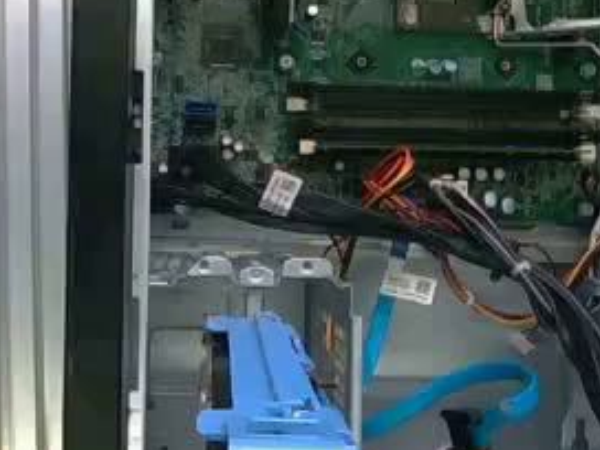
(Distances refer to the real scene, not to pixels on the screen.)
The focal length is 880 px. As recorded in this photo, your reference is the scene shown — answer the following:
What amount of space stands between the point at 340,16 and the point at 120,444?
25.4cm

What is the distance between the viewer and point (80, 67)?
0.282m

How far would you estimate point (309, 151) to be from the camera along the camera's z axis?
42.9 cm

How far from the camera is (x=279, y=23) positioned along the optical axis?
0.387 m

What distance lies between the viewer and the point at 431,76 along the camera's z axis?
457mm

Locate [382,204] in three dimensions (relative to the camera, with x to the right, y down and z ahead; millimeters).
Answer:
(36, -10, 399)

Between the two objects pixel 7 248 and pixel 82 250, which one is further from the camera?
pixel 7 248

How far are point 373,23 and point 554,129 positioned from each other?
106 mm

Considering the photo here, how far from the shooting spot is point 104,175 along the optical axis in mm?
285

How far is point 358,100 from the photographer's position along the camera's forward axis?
44.5 cm

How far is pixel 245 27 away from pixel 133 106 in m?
0.169

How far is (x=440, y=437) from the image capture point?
0.483 m

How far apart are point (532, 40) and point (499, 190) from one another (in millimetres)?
80

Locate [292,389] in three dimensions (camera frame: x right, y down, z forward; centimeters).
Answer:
(-0.2, 2.9, 15.9)

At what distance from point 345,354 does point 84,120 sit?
128mm

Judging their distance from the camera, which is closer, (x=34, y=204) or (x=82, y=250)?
(x=82, y=250)

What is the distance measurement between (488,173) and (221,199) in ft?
0.482

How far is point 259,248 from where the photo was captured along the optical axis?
459 mm

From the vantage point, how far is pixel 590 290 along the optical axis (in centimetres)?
44.4

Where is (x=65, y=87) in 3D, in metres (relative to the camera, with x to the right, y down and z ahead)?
(-0.125, -0.073, 0.453)
